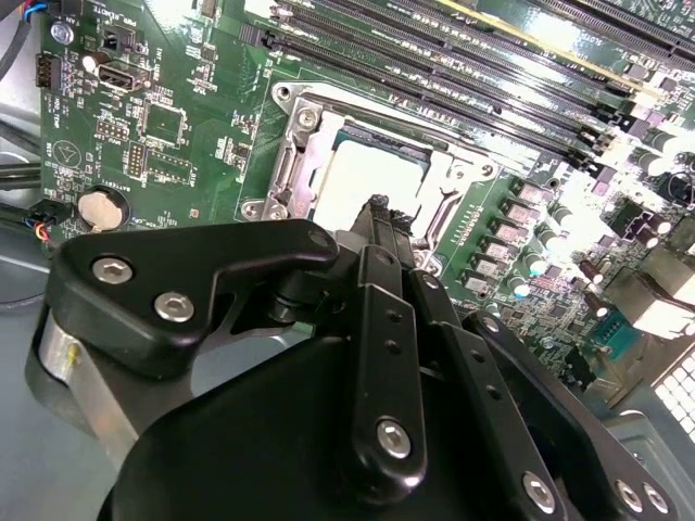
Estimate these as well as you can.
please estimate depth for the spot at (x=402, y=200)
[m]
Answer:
0.192 m.
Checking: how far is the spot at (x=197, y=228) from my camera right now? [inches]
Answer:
3.6 in.
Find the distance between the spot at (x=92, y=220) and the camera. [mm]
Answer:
202 mm.
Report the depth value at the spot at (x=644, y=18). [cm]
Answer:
15.3 cm.
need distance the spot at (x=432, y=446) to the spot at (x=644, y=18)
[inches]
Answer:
6.7 in.
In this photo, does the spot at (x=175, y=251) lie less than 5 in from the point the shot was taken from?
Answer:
Yes.
